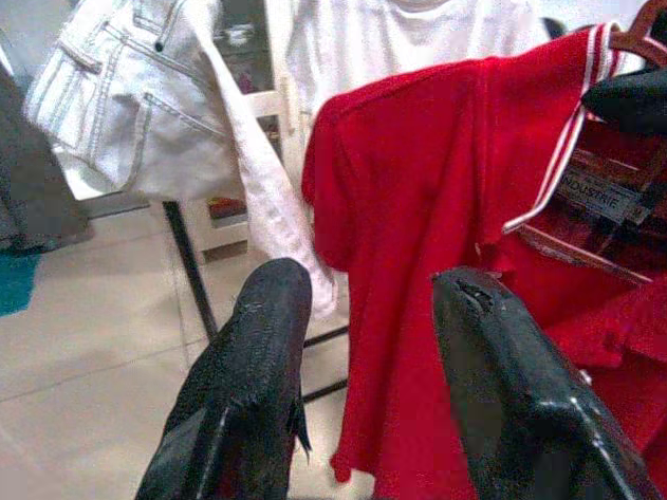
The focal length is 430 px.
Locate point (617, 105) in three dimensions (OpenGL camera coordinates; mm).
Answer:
(133, 68, -199)

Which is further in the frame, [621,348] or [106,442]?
[106,442]

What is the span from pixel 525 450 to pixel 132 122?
1.568 feet

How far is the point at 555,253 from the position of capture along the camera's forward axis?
27.2cm

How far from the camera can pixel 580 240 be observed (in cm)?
26.0

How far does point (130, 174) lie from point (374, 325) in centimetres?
31.4

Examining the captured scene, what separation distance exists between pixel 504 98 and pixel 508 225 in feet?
0.23

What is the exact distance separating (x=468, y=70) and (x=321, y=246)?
0.21 meters

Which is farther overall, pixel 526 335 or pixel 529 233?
pixel 529 233

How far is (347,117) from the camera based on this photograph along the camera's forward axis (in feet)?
1.05

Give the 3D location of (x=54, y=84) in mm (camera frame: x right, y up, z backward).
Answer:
(-280, 167, -431)

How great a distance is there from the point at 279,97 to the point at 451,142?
84.1 centimetres

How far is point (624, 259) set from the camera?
9.80 inches

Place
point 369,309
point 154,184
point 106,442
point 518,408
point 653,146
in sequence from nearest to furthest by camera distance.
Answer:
point 518,408, point 653,146, point 369,309, point 154,184, point 106,442

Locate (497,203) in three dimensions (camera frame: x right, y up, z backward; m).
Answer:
(0.094, 0.027, -0.245)

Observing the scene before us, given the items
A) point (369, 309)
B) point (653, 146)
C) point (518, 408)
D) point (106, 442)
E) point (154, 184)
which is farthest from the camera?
point (106, 442)

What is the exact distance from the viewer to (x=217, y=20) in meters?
0.41

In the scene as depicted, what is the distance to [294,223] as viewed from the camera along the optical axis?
0.44 m

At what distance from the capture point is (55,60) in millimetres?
428

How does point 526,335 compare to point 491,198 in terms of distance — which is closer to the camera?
point 526,335

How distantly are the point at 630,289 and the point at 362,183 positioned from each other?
0.626ft

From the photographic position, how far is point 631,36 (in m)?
0.20

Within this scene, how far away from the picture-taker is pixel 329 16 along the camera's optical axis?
0.65 metres
